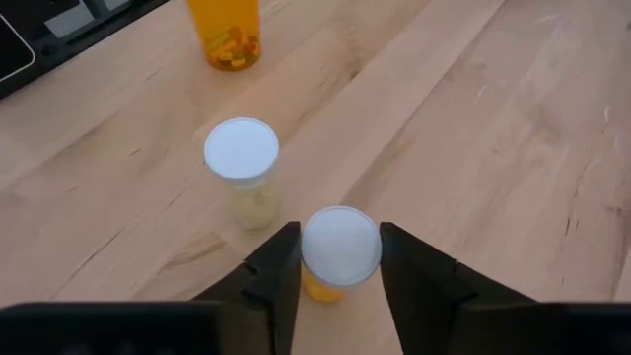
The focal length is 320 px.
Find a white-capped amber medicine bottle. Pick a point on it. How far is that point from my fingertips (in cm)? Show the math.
Where the fingertips would meet: at (345, 232), depth ~ 10.9 cm
White-capped amber medicine bottle: at (227, 20), depth ~ 17.8 cm
Forward = object depth - fingertip depth = 17.8 - 10.9 = 6.9 cm
Right of the fingertips ~ -6.0 cm
Down from the fingertips ~ -10.8 cm
Straight-line distance = sqrt(forward**2 + right**2 + down**2) = sqrt(6.9**2 + (-6.0)**2 + (-10.8)**2) = 14.2 cm
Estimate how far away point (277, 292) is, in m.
0.062
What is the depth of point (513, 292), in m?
0.062
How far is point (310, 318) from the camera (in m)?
0.146
